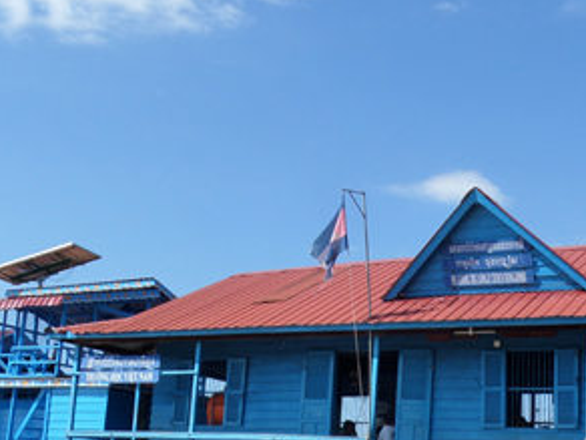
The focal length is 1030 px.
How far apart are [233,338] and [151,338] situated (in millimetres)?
1715

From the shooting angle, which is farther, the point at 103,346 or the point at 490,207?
the point at 103,346

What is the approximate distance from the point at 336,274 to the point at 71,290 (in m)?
7.89

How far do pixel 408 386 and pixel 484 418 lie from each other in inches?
64.1

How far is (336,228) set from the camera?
781 inches

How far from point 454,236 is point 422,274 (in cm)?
97

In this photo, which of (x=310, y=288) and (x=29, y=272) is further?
(x=29, y=272)

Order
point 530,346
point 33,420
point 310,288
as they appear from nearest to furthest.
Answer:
point 530,346 → point 310,288 → point 33,420

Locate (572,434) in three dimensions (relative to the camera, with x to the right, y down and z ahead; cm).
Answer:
(483, 371, 1749)

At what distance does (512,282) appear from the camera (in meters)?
19.0

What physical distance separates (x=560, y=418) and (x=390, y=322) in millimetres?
3431

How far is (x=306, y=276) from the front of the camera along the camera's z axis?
2491 cm

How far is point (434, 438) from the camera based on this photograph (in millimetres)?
18784

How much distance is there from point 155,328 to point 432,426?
6.27 meters

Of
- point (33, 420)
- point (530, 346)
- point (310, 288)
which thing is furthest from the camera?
point (33, 420)

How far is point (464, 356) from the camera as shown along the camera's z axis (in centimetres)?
1890

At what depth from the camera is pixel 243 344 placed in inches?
850

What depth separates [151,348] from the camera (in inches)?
950

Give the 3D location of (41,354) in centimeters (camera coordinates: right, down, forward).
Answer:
(-710, 381, 2938)

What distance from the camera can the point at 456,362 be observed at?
1896 cm

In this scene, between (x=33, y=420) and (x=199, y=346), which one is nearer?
(x=199, y=346)

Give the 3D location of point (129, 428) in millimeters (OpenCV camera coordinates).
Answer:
(-4215, 5394, 26663)

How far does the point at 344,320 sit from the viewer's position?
19219mm
